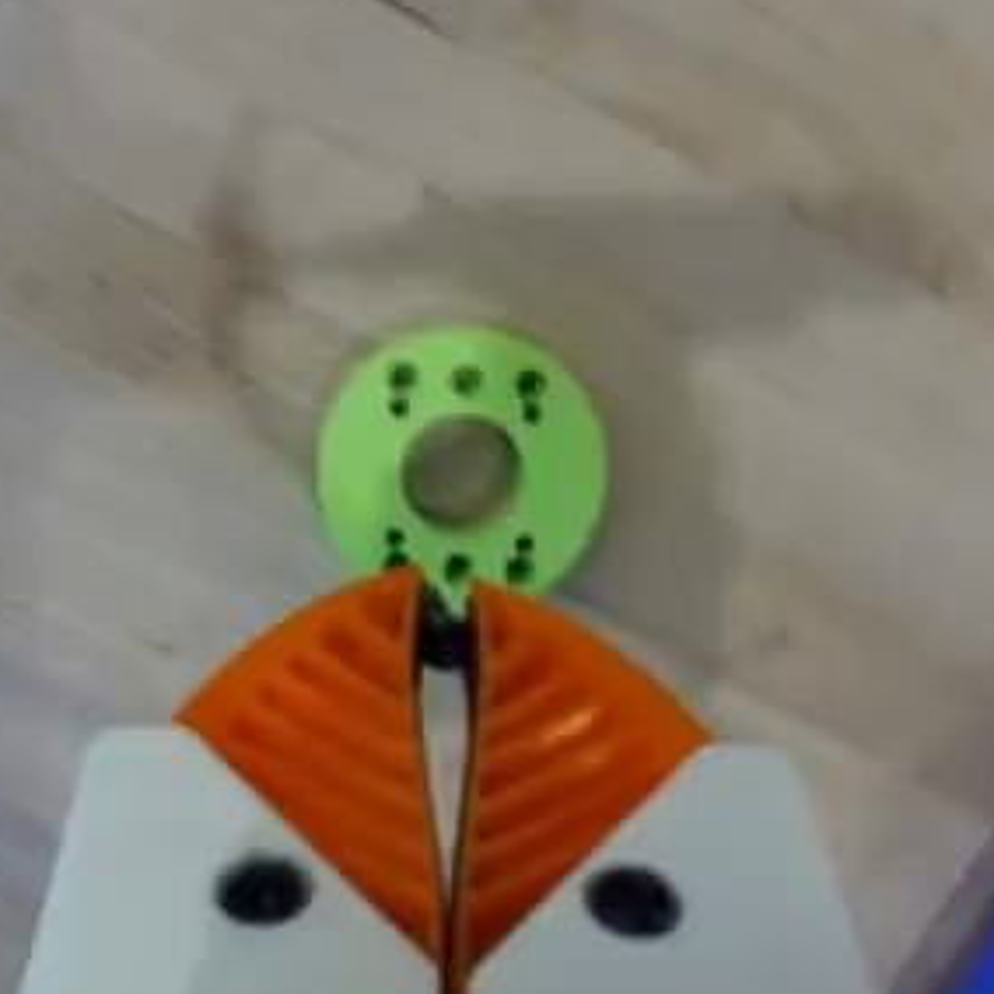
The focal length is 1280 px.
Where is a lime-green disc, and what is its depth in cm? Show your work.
Location: (453, 376)
Opposite edges: (320, 469), (603, 469)
Size in the image = 603 - 320 = 283 px
Actual size ≈ 8.5 cm
Distance from the camera = focal length · actual size / size in the image = 1280 · 8.5 / 283 = 38.4 cm
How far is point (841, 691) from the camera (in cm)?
42.6
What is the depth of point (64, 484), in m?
0.401
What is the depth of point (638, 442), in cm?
40.3
